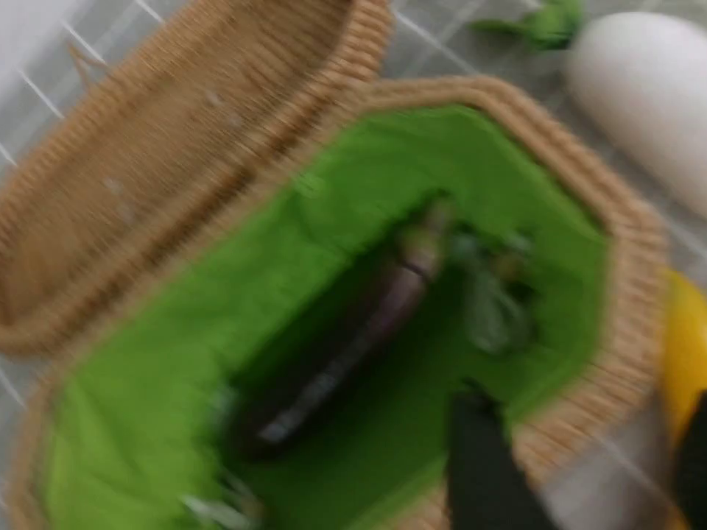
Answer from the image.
Prompt: What distance separates pixel (90, 76) from the camera?
A) 77.3 cm
B) 46.3 cm
Response: B

Prompt: Estimate the camera's range to pixel (462, 134).
A) 25.5 cm
B) 5.5 cm
C) 11.9 cm
Response: A

Prompt: What's the z-distance of pixel (202, 185) from the camera?
A) 17.1 cm
B) 29.8 cm
C) 9.9 cm
D) 5.7 cm
Response: B

Prompt: What depth does the camera see pixel (632, 273) at?
A) 21.8 cm
B) 13.0 cm
Response: A

Prompt: Which one's further back, pixel (231, 73) or pixel (679, 309)?
A) pixel (679, 309)
B) pixel (231, 73)
Response: B

Prompt: Find the distance between pixel (42, 434) and the camera.
A) 26.6 cm
B) 42.2 cm
Response: A

